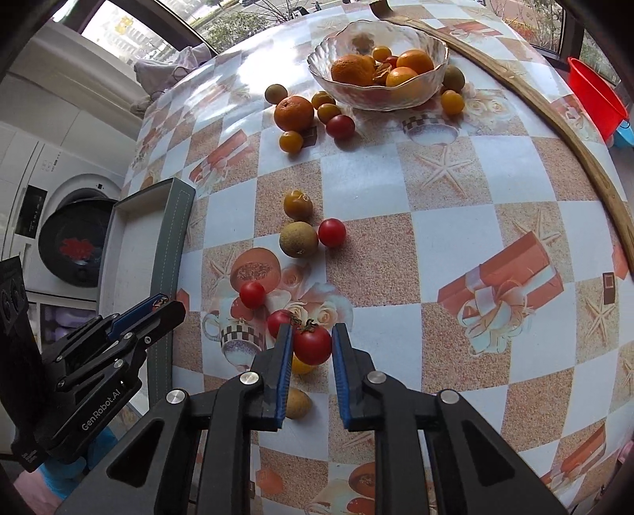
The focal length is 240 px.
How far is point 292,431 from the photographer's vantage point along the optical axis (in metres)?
0.167

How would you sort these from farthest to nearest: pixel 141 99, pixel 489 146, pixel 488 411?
pixel 141 99
pixel 489 146
pixel 488 411

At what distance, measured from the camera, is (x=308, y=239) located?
0.167 metres

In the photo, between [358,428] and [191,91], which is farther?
[191,91]

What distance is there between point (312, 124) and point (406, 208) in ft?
0.422

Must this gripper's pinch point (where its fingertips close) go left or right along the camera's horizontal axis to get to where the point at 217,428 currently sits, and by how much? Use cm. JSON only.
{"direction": "left", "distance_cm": 2.6}

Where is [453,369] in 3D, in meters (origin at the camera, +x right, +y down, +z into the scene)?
(0.094, 0.065, 0.131)

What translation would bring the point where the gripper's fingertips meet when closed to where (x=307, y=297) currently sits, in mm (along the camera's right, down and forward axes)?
(-4, -16, 52)

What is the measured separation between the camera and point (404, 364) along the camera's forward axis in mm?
145

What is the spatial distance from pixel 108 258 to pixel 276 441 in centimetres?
38.3

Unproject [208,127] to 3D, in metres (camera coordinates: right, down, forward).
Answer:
(-0.147, -0.204, 0.281)

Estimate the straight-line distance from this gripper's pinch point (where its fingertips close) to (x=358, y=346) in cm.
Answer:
4.7

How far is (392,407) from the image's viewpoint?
0.061 meters

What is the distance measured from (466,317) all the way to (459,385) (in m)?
0.047

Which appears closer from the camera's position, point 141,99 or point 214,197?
point 214,197

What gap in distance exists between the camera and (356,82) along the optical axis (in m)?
0.146

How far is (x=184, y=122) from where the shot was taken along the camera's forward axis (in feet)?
1.046

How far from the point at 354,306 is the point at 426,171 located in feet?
0.379

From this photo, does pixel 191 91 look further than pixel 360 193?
Yes

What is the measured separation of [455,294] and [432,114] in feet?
0.507

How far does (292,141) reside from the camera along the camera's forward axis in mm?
195

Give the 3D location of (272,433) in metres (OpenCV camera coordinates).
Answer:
(-0.033, 0.139, 0.173)

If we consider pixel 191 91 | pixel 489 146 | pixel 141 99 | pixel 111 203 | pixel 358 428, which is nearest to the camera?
pixel 358 428

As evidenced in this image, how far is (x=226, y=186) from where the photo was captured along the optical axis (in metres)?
0.238

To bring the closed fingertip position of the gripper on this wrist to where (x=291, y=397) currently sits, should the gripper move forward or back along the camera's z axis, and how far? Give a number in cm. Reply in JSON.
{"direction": "forward", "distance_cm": 2.6}

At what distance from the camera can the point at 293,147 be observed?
199 millimetres

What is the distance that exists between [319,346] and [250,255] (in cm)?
12.1
